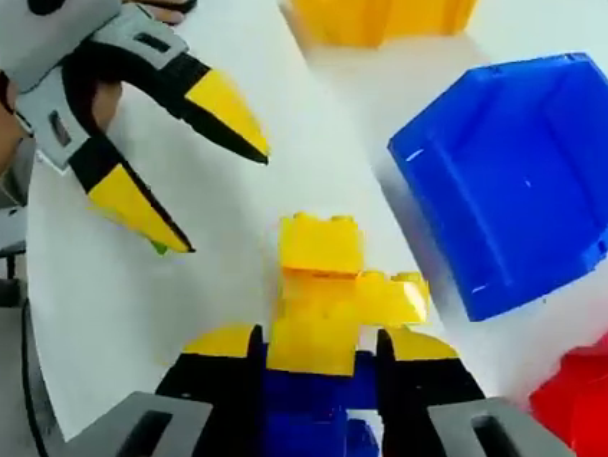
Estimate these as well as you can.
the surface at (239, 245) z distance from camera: 18.6 centimeters
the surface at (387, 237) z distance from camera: 18.0 centimeters
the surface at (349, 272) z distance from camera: 11.3 centimeters
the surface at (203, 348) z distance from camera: 8.8 centimeters
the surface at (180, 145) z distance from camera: 21.0 centimeters
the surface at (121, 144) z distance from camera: 21.6 centimeters
